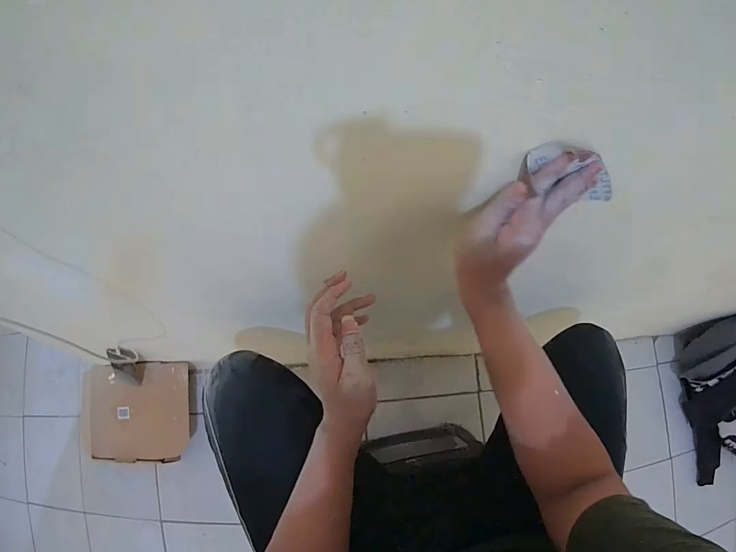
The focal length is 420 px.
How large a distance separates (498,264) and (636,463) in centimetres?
105.2

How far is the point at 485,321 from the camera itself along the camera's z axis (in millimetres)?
393

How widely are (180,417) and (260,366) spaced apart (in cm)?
50.2

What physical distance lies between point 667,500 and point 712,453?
0.20 meters

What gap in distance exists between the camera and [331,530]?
1.183ft

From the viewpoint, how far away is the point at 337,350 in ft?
1.32

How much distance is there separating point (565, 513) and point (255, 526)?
365mm

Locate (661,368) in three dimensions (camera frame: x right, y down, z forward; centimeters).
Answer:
(85.8, 24.7, 98.3)

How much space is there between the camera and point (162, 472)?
91.7cm

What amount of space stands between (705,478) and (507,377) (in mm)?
1099

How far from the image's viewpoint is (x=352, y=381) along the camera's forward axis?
0.39 metres

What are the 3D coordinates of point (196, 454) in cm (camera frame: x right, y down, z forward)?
(-45.7, 44.6, 95.0)

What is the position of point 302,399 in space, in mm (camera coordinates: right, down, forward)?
(-89, 162, 538)

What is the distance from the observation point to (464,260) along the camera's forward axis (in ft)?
1.26

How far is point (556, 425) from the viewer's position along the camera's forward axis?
357 mm

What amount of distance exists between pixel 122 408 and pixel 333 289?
83.6 centimetres

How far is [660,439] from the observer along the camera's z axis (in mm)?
934

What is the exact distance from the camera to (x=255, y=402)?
1.757 ft
